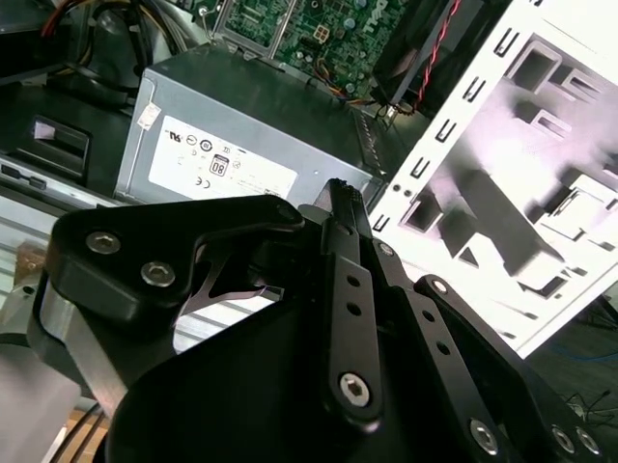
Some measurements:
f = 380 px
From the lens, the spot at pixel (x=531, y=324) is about 49.1 cm away.
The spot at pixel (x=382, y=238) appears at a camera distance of 22.0 cm.
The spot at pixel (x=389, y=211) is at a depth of 21.1 cm.
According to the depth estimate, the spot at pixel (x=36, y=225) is 43.5 cm from the camera.
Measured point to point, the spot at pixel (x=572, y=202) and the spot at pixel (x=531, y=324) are 19.3 cm apart.
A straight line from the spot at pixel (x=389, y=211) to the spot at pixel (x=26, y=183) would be 20.7 cm long.
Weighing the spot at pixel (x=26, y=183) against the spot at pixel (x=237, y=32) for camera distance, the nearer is the spot at pixel (x=26, y=183).
